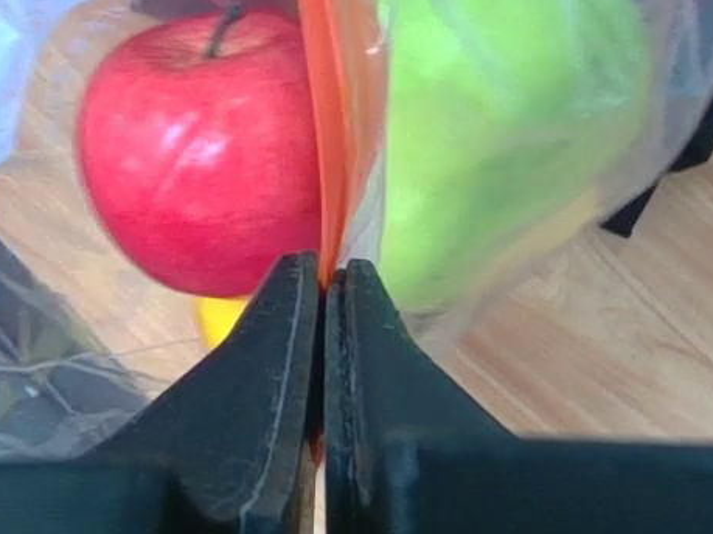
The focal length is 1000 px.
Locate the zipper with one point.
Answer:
[309, 0]

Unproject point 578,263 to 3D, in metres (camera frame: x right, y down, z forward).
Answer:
(0.101, -0.003, 0.466)

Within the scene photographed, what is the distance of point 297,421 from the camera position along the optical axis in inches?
3.52

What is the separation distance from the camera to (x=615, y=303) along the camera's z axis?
1.511ft

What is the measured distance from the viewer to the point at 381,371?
99mm

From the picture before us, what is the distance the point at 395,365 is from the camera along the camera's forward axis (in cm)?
10.0

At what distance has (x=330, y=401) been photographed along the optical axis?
0.10 m

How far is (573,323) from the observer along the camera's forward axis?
46.3 cm

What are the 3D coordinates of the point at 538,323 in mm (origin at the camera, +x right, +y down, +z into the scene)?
(82, 25, 466)

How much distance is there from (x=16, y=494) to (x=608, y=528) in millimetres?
20

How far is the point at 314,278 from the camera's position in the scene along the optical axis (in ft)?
0.43

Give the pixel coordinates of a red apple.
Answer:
(198, 151)

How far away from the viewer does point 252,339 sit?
0.11m

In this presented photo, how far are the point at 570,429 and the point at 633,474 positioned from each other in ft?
1.43
